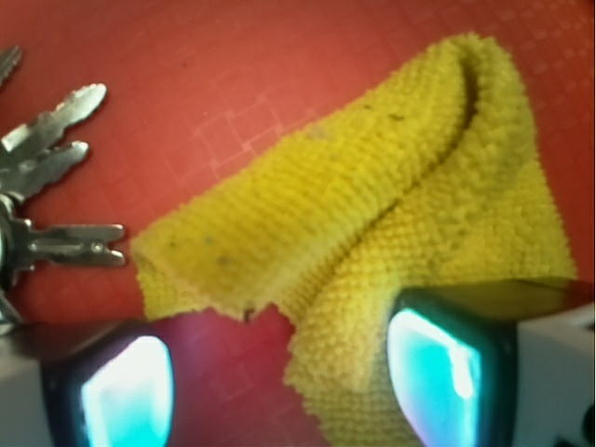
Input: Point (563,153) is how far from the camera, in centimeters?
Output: Somewhere near 7.5 centimeters.
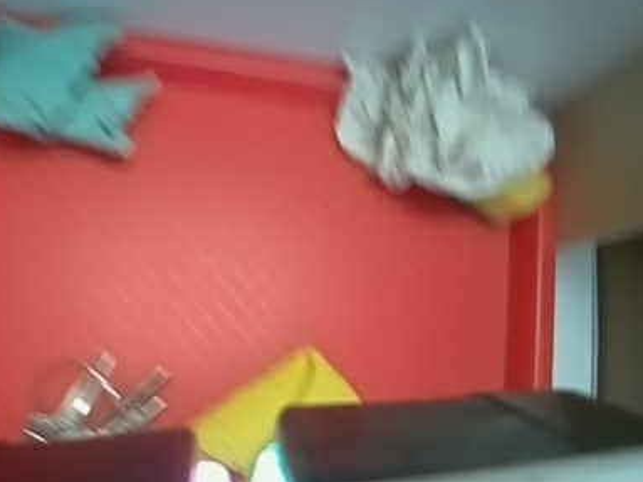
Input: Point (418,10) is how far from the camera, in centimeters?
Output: Somewhere near 25.4 centimeters.
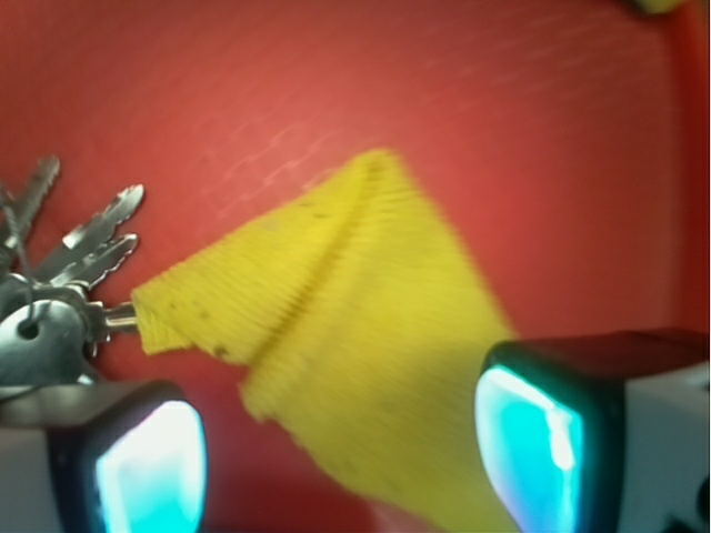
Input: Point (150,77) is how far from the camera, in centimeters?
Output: Somewhere near 10.4 centimeters.
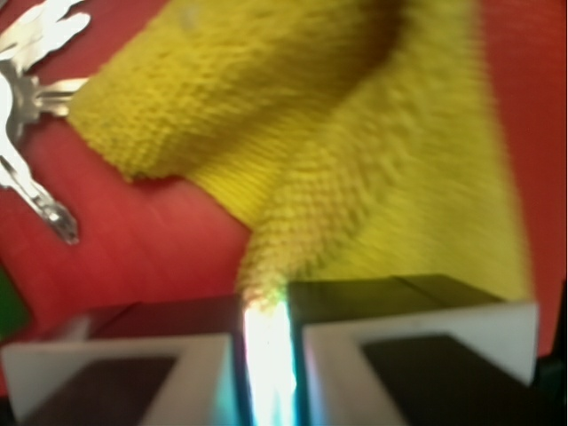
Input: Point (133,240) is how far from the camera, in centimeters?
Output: Somewhere near 7.3 centimeters.
